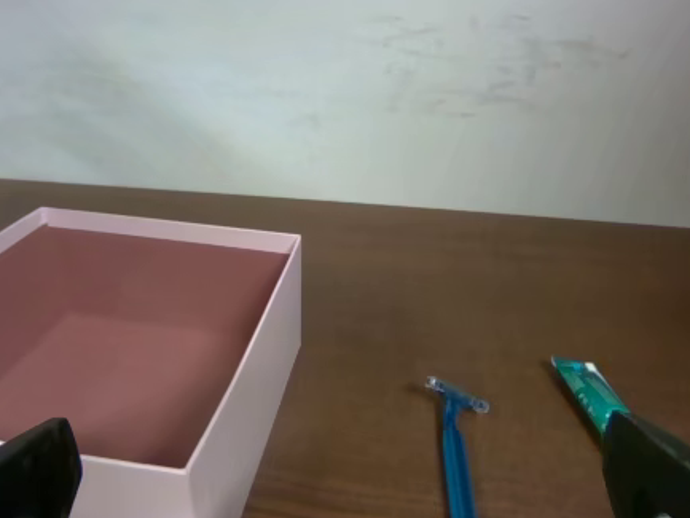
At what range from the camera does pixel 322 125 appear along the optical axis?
0.588 m

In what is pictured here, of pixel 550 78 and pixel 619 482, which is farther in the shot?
pixel 550 78

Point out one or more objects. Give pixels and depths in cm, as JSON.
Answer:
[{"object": "razor", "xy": [458, 456], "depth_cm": 30.4}]

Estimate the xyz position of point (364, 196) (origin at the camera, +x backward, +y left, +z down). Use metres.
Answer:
(-0.627, -0.023, -0.075)

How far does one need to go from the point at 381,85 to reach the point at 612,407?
388mm

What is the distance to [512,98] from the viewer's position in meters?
0.561

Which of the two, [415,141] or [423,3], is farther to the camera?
[415,141]

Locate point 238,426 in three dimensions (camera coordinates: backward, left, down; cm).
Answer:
(-23.6, 4.9, 7.7)

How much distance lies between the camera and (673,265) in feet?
1.756

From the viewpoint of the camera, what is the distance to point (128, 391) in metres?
0.337

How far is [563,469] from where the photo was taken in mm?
305

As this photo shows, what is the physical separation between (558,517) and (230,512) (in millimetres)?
172

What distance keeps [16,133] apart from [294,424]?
0.537m

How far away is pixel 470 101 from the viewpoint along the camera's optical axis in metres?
0.565

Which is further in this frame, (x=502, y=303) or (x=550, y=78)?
(x=550, y=78)

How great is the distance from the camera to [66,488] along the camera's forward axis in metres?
0.089

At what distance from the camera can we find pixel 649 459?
0.083 meters

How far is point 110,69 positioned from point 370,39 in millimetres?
293
